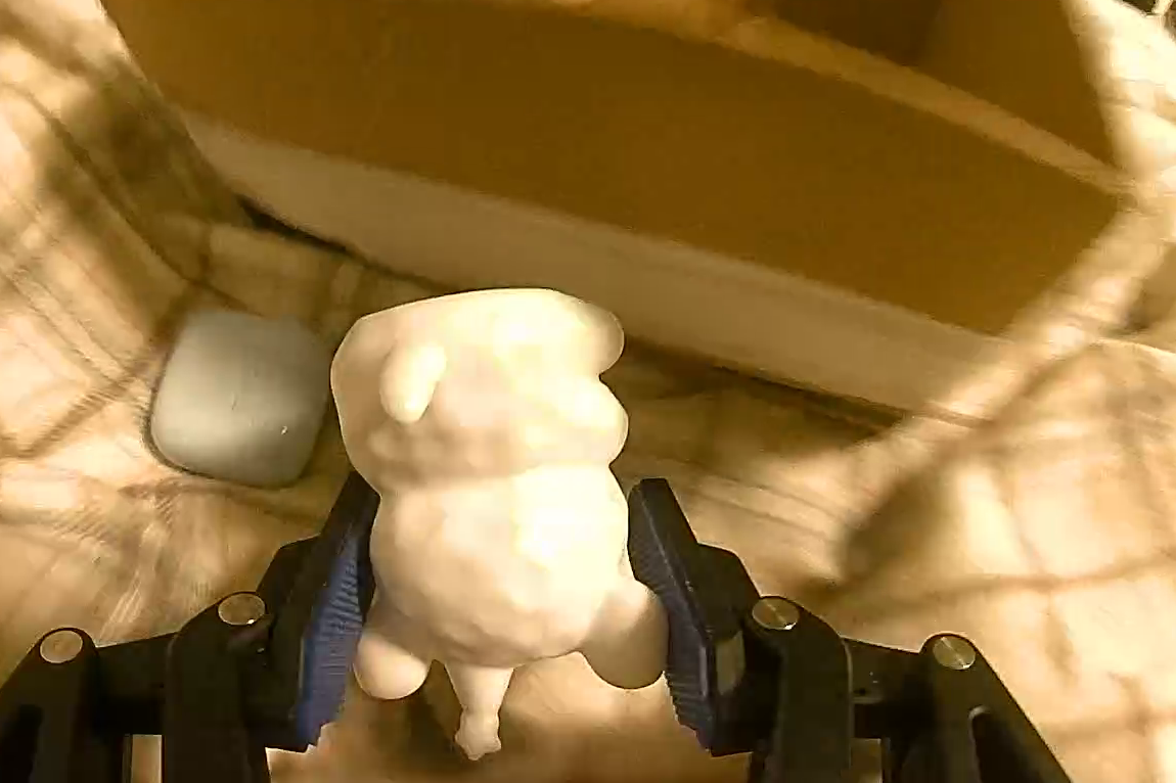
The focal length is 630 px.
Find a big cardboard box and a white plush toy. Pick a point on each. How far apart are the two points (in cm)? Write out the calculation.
Big cardboard box: at (612, 121), depth ~ 9.1 cm
White plush toy: at (495, 459), depth ~ 8.8 cm
Difference across the image ~ 5.3 cm
Depth difference = 9.1 - 8.8 = 0.3 cm
Total distance = sqrt(difference across the image**2 + depth difference**2) = sqrt(5.3**2 + 0.3**2) = 5.3 cm
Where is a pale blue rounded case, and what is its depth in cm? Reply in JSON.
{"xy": [237, 398], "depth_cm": 15.9}
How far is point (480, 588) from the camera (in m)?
0.082
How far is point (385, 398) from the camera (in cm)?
8.8
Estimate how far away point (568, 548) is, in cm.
8.5
